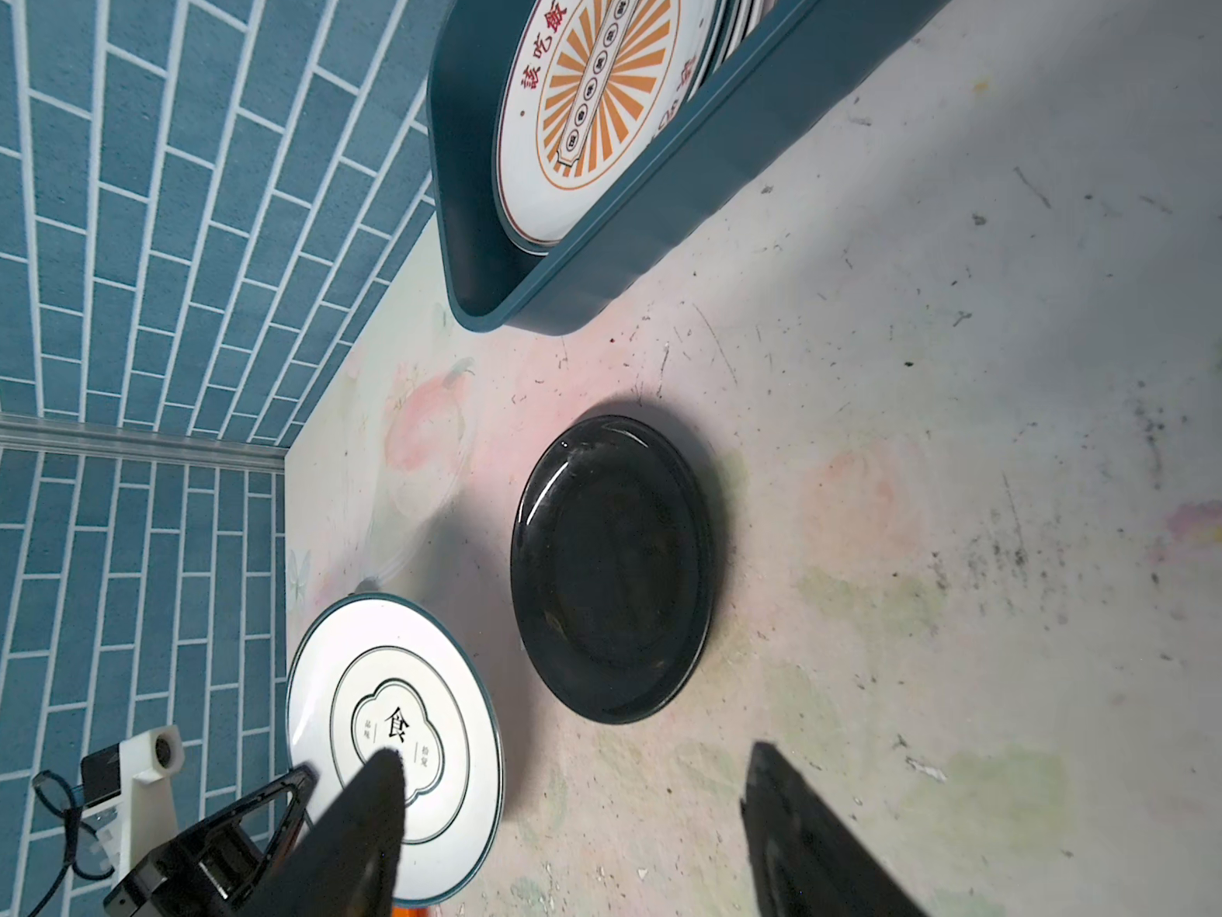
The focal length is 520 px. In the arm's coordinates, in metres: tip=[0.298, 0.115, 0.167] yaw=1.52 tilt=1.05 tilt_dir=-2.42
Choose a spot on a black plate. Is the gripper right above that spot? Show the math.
Black plate: pixel (611, 540)
Going straight down, the gripper lands at: (887, 677)
Error right in the picture ≈ -0.129 m
Error up in the picture ≈ 0.054 m
Picture right, in the arm's axes = (cos(yaw), sin(yaw)) = (cos(1.52), sin(1.52)) = (0.051, 0.999)
Picture up, in the arm's axes = (-sin(yaw), cos(yaw)) = (-0.999, 0.051)
Move = error right × picture right + error up × picture up = -0.129 × (0.051, 0.999) + 0.054 × (-0.999, 0.051) = (-0.061, -0.126) m
Goal = tip + move = (0.298, 0.115) + (-0.061, -0.126) = (0.237, -0.011) m
Distance to move = √((-0.061)² + (-0.126)²) = 0.140 m
Lined up (within 0.02 m)? 0.140 ≥ 0.02, so no
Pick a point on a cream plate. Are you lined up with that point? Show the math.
Cream plate: pixel (383, 686)
Going straight down, the gripper lands at: (887, 677)
Error right in the picture ≈ -0.280 m
Error up in the picture ≈ -0.030 m
Picture right, in the arm's axes = (cos(yaw), sin(yaw)) = (cos(1.52), sin(1.52)) = (0.051, 0.999)
Picture up, in the arm's axes = (-sin(yaw), cos(yaw)) = (-0.999, 0.051)
Move = error right × picture right + error up × picture up = -0.280 × (0.051, 0.999) + (-0.030) × (-0.999, 0.051) = (0.016, -0.281) m
Goal = tip + move = (0.298, 0.115) + (0.016, -0.281) = (0.314, -0.166) m
Distance to move = √(0.016² + (-0.281)²) = 0.281 m
Lined up (within 0.02 m)? 0.281 ≥ 0.02, so no
